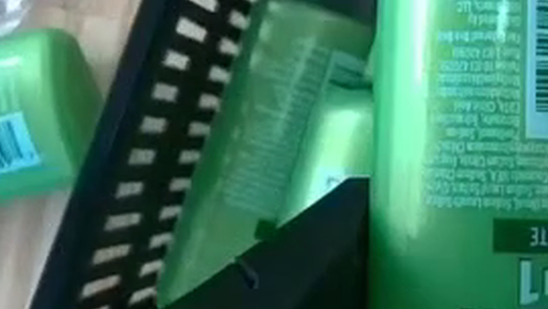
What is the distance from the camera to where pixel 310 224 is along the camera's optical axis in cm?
8.8

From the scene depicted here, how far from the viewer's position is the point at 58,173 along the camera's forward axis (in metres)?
0.166

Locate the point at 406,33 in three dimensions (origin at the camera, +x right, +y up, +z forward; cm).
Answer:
(1.7, 1.5, 8.1)

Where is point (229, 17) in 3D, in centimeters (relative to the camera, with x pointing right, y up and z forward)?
(-0.9, 3.0, 14.8)

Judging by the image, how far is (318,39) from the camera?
0.144 meters

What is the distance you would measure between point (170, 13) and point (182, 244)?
0.050 m

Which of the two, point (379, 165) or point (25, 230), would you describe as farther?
point (25, 230)

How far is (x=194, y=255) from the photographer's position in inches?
5.77

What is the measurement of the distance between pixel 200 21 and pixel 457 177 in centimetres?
7.8

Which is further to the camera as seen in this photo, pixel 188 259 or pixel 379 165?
pixel 188 259

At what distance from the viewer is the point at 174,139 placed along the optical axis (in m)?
0.143

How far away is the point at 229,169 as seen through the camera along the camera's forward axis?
146mm

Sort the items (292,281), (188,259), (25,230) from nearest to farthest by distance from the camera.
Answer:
(292,281), (188,259), (25,230)

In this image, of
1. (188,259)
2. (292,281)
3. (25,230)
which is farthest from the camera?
(25,230)

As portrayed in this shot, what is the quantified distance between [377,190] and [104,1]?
0.398ft

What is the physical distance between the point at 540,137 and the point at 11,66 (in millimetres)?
126

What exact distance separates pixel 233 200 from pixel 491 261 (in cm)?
7.8

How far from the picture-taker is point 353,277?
0.289ft

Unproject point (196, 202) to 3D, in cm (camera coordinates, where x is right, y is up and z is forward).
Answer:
(-1.5, -1.0, 14.9)

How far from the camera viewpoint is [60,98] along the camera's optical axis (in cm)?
16.2

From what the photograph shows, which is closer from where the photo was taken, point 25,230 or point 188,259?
point 188,259

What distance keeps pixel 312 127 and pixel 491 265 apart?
64 mm

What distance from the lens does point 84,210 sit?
0.130 metres
